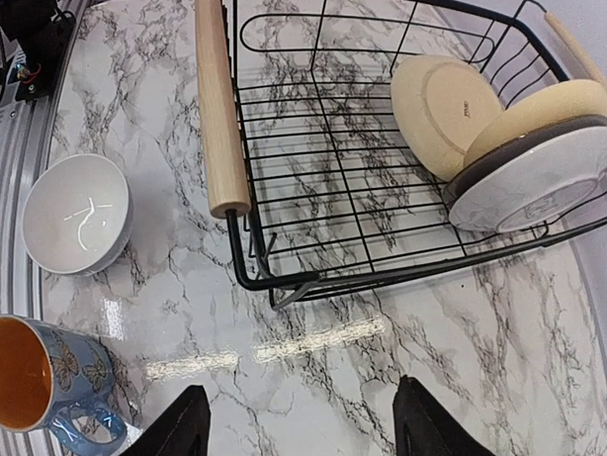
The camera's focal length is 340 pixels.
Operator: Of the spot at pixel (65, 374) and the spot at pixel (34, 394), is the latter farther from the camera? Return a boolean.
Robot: True
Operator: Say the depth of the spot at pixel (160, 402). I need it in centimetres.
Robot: Roughly 27 centimeters
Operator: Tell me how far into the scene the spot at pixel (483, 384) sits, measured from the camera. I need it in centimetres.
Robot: Roughly 32 centimeters
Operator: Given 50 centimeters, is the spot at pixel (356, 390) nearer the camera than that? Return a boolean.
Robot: True
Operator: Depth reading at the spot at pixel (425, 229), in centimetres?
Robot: Roughly 38 centimeters
